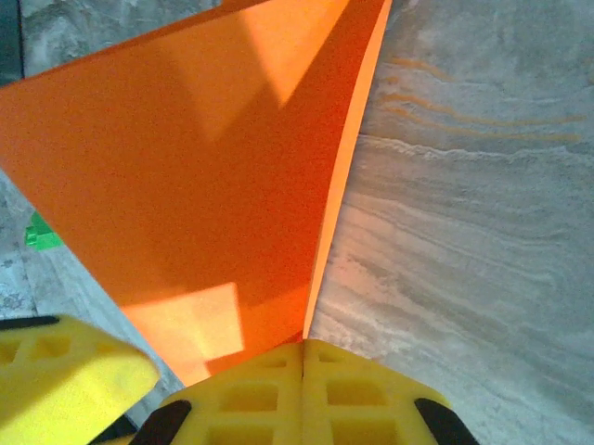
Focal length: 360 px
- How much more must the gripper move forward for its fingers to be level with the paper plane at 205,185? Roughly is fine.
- ~2 cm
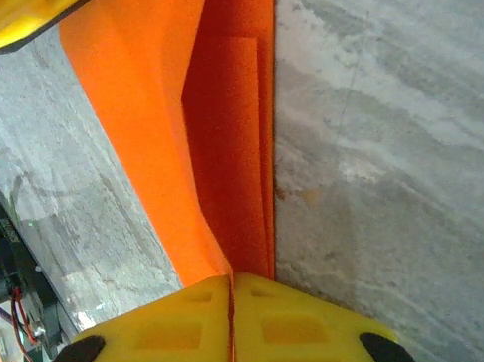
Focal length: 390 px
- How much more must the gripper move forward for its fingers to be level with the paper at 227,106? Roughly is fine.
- ~1 cm
